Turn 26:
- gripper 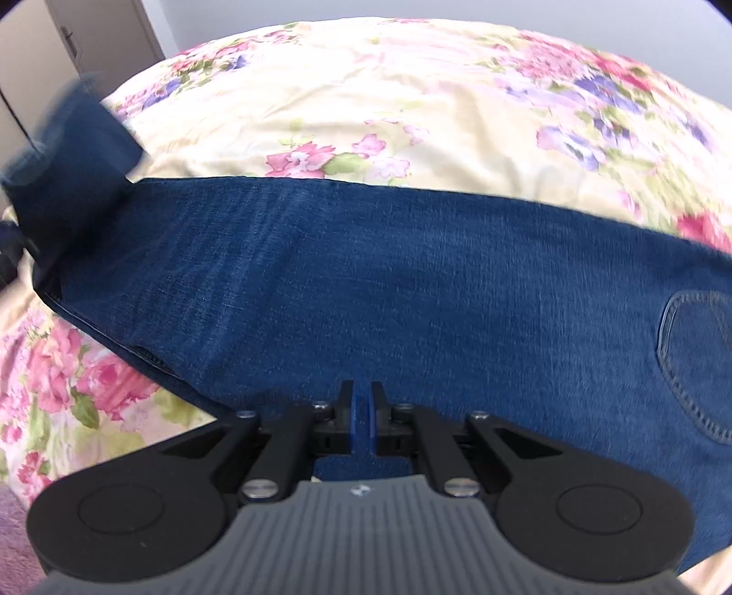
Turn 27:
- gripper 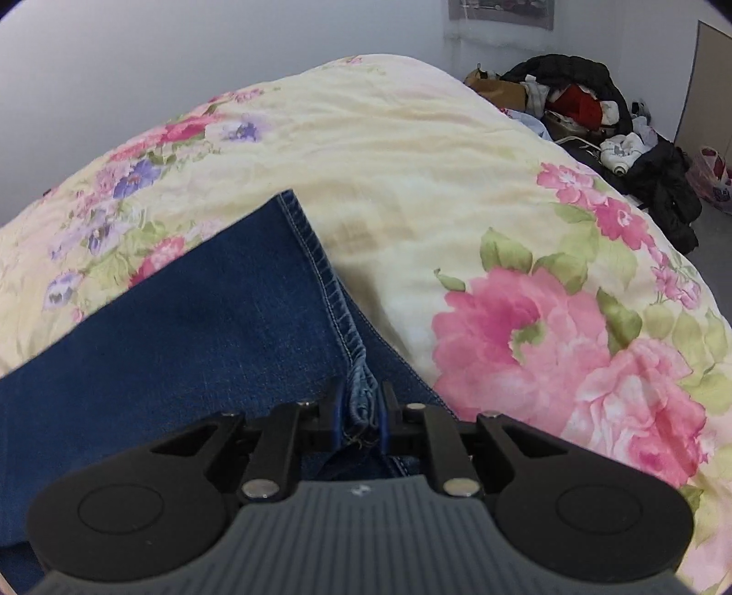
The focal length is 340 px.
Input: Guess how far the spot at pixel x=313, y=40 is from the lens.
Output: 132.2 centimeters
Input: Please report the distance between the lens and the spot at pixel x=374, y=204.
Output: 28.8 centimeters
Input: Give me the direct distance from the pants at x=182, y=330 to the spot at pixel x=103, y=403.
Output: 9.0 centimeters
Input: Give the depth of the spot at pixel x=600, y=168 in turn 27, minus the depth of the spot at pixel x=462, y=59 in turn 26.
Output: 74.6 centimeters
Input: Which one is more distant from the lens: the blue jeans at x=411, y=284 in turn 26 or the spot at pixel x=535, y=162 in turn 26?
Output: the spot at pixel x=535, y=162 in turn 26
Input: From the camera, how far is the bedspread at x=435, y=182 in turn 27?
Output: 29.8 centimeters
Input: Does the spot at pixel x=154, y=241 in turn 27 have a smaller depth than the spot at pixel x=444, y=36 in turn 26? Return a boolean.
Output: true
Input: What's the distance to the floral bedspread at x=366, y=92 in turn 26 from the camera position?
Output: 37.1 centimeters
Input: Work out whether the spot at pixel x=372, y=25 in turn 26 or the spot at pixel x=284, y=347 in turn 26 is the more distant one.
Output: the spot at pixel x=372, y=25 in turn 26
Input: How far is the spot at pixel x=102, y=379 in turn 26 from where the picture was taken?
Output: 22.0 centimeters
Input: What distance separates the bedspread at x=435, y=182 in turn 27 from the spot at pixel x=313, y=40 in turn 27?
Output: 162.2 centimeters
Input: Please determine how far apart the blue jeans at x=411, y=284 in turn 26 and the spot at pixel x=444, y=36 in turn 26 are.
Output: 55.6 centimeters
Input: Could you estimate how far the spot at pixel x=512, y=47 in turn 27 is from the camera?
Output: 154.3 centimeters
